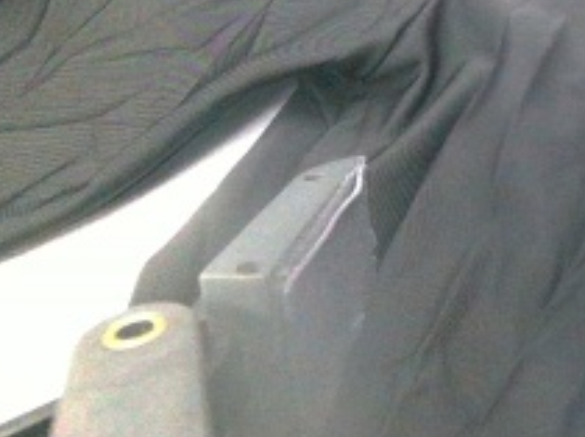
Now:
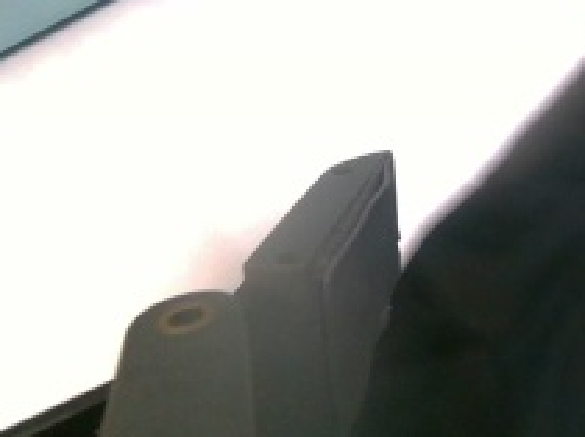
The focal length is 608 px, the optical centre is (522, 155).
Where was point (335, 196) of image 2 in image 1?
on the gripper
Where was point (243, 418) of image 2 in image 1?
on the gripper
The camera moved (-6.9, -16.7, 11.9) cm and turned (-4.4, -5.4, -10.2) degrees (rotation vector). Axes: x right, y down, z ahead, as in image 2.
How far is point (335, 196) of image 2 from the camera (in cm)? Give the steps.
Match in image 1: it moves with the camera, so can't triangulate
Estimated depth: about 8.2 cm
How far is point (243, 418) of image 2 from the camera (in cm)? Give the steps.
Match in image 1: it moves with the camera, so can't triangulate
Estimated depth: about 5.2 cm
